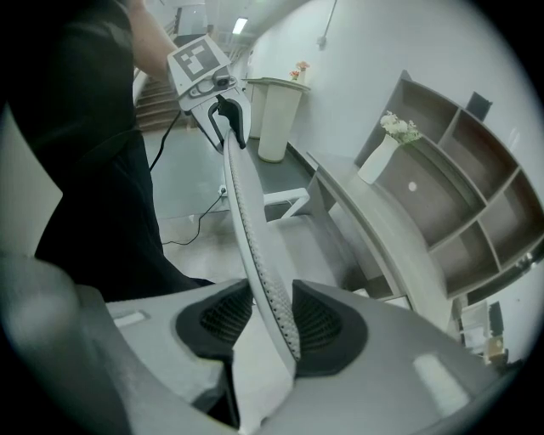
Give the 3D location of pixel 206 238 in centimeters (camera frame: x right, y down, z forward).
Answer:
(-54.5, 17.5, 98.1)

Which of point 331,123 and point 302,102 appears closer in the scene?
point 331,123

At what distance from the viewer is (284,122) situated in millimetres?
1017

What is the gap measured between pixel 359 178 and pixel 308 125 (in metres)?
1.037

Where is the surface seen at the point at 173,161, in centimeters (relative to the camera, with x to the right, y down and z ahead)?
(-102.0, -57.8, 106.1)

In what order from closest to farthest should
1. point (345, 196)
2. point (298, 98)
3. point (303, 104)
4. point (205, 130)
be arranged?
point (205, 130) → point (345, 196) → point (298, 98) → point (303, 104)

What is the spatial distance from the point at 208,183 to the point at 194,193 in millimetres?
143

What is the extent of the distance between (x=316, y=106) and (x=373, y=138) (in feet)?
2.753

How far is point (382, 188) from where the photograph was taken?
574mm

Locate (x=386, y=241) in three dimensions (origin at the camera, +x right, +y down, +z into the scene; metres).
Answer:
(0.366, 0.080, 0.332)

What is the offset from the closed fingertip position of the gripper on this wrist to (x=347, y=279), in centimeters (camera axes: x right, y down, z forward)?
(47.1, 34.1, 58.5)

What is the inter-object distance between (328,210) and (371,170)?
0.526m

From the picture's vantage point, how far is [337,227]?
3.078 ft

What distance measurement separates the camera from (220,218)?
2.894ft

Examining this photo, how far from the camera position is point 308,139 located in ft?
4.098

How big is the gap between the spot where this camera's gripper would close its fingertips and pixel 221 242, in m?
0.990

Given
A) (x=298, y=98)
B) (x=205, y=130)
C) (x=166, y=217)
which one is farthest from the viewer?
(x=298, y=98)

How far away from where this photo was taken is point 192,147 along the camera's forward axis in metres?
1.268

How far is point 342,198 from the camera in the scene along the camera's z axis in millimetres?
494

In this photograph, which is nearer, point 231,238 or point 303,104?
point 231,238

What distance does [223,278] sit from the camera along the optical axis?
2.752 feet

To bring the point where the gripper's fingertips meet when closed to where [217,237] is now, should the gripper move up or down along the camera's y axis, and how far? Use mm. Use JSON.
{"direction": "down", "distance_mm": 116}

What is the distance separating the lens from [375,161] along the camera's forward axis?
48.2 centimetres

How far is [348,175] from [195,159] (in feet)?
4.418

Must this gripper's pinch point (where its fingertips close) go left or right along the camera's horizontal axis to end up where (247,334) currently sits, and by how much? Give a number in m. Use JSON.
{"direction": "left", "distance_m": 0.155}

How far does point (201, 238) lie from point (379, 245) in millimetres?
1130
